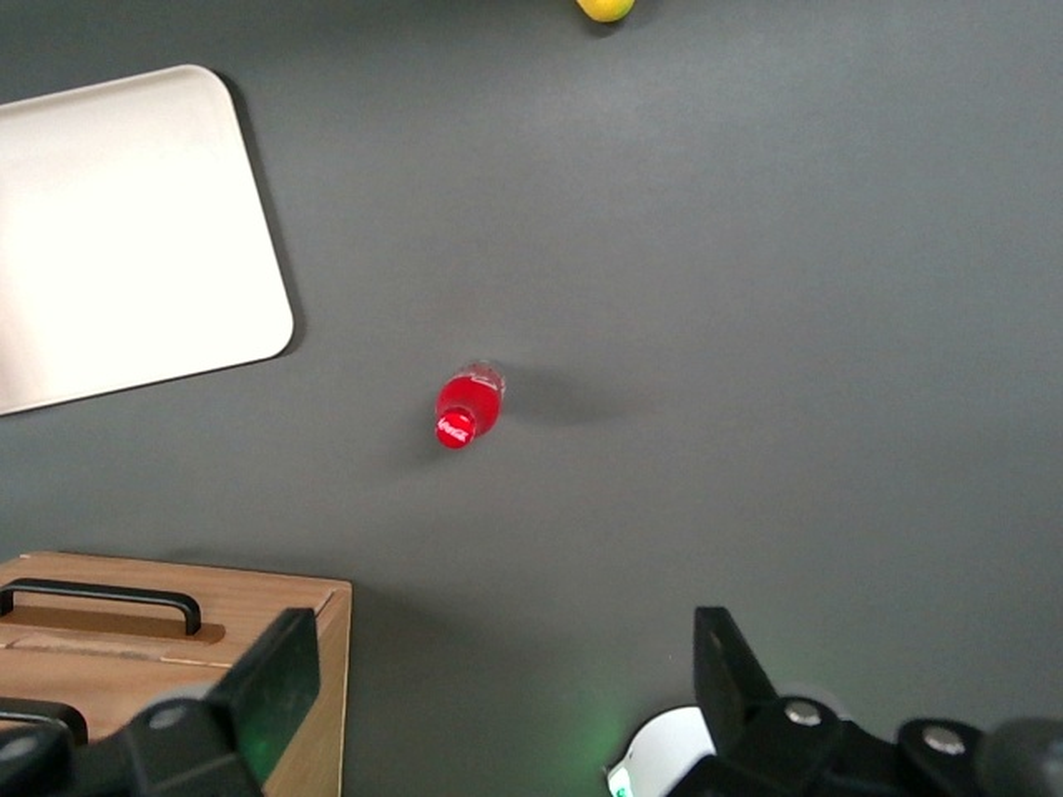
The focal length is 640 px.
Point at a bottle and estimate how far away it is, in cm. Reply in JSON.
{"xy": [470, 397], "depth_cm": 50.7}
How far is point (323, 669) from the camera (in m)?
0.579
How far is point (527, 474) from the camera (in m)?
0.638
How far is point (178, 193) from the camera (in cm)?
57.7
